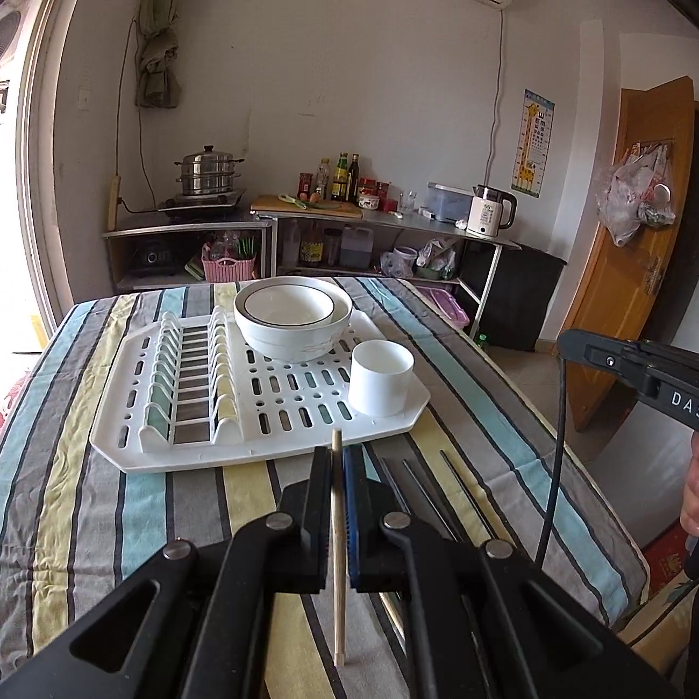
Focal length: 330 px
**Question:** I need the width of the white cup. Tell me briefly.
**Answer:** Somewhere near 6.3 cm.

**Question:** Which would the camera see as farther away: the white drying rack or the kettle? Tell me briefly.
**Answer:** The kettle.

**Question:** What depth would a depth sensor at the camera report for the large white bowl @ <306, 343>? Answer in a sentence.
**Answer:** I'd say 38.5 cm.

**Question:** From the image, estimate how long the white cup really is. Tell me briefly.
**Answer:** About 8.9 cm, I think.

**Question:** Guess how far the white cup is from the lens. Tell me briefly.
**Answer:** 33.4 cm or so.

